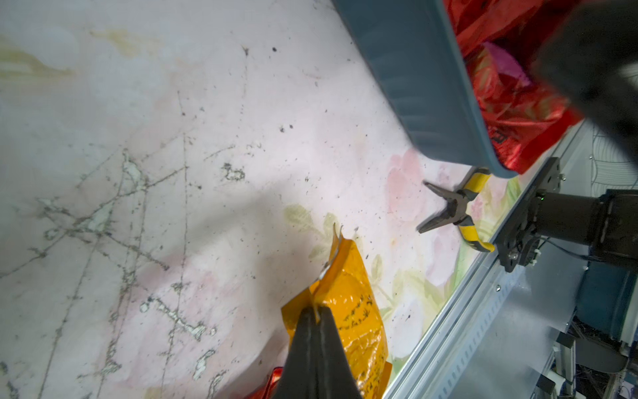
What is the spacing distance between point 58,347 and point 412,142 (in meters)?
0.253

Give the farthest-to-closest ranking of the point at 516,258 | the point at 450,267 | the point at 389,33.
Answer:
the point at 516,258
the point at 450,267
the point at 389,33

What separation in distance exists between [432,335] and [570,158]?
437 mm

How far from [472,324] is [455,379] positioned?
2.98 inches

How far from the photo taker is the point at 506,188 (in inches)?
12.34

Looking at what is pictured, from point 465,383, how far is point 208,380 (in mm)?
384

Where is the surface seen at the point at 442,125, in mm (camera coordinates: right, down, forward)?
(86, -43, 151)

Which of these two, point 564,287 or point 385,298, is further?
point 564,287

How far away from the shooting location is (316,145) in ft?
0.502

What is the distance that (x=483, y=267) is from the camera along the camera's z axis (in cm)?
31.3

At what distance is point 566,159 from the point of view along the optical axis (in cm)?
41.5

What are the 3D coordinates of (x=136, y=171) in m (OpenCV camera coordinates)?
(-0.085, -0.010, 0.107)

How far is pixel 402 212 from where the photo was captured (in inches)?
8.22

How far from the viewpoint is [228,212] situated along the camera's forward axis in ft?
0.429

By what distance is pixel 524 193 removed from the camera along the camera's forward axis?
34.6 cm

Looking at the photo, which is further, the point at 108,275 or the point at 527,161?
the point at 527,161

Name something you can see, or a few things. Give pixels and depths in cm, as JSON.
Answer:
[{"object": "crinkly yellow-orange foil tea bag", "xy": [359, 311], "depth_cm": 11.0}]

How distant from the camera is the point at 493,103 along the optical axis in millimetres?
138
